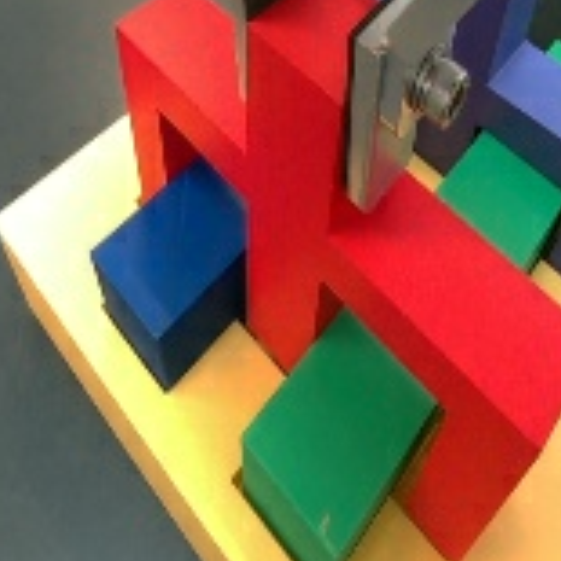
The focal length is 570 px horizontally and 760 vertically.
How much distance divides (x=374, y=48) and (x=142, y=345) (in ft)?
0.39

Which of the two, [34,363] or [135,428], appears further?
[34,363]

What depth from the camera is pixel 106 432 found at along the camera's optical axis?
0.25 m

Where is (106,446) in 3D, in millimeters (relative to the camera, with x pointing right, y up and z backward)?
(-75, -54, -249)

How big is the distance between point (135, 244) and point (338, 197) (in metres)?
0.08

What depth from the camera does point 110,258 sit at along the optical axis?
0.627 feet

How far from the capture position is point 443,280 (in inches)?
5.52

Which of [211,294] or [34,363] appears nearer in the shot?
[211,294]

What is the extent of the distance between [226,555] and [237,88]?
108 mm

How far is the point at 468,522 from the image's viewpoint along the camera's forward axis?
156 mm

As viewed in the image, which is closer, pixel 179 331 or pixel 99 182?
pixel 179 331

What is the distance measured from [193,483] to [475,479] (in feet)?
0.29

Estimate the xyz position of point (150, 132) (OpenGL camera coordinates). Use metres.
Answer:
(-0.046, 0.040, -0.200)

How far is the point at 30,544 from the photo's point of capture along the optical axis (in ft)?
0.76

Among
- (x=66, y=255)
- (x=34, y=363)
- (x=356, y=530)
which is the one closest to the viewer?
(x=356, y=530)

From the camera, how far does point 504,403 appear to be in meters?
0.13

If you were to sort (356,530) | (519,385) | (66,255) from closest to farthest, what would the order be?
(519,385) → (356,530) → (66,255)

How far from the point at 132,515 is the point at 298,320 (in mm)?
108

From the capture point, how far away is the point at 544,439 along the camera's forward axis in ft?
0.40

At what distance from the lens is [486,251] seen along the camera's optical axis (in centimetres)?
14.4

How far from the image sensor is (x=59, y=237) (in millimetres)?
230

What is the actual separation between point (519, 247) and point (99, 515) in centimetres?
18.2

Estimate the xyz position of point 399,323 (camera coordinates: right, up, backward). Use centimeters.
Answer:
(2.9, -0.8, -13.9)
